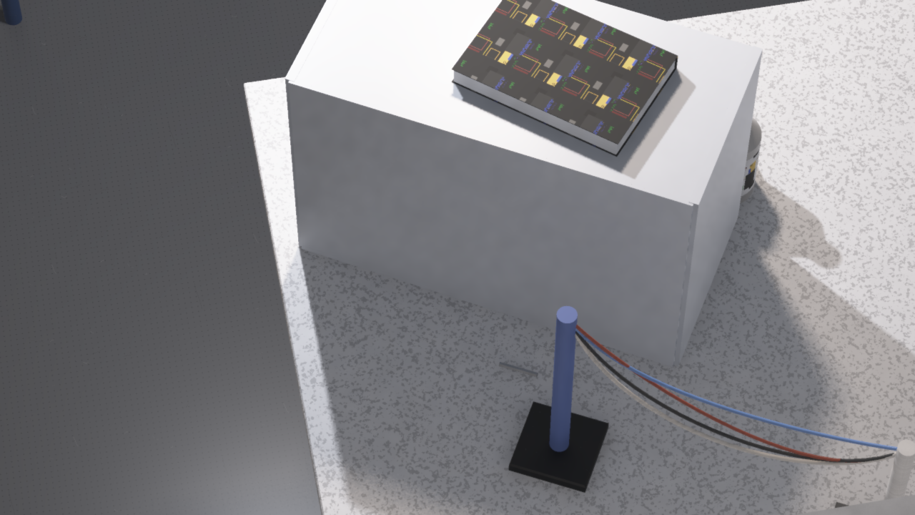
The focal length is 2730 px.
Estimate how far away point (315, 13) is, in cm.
441.1
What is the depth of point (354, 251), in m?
3.29
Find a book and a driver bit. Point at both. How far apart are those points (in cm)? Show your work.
Book: pixel (565, 71), depth ≈ 304.3 cm
Driver bit: pixel (518, 369), depth ≈ 322.8 cm
Difference in the image plane ≈ 34.3 cm
Depth difference = 322.8 - 304.3 = 18.5 cm
Distance = √(difference in the image plane² + depth difference²) = √(34.3² + 18.5²) = 39.0 cm
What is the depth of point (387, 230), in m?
3.23
